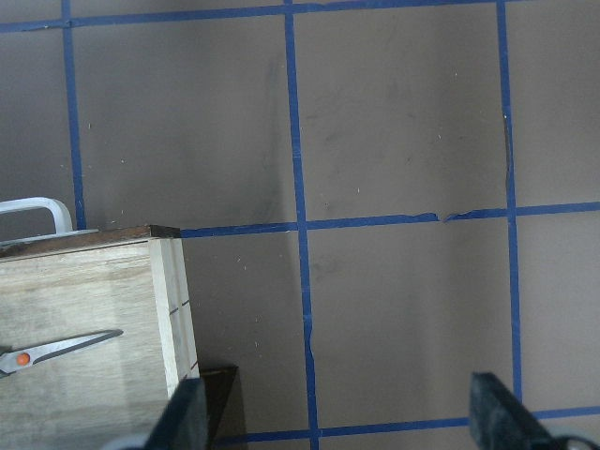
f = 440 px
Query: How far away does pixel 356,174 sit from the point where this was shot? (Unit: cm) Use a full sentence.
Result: The distance between the lens and pixel 356,174 is 48.3cm.
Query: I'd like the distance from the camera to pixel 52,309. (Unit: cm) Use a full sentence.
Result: The distance between the lens and pixel 52,309 is 36.5cm.
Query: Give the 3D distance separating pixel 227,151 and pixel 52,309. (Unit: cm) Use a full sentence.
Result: A straight line from pixel 227,151 to pixel 52,309 would be 22.9cm long.
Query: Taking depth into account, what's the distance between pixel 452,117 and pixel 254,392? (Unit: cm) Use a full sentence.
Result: Taking depth into account, pixel 452,117 and pixel 254,392 are 37.9cm apart.
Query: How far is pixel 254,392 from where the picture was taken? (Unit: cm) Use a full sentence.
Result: Along the camera's viewing axis, pixel 254,392 is 49.4cm out.
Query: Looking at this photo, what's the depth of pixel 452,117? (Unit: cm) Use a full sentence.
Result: Seen from the camera, pixel 452,117 lies at a depth of 48.1cm.
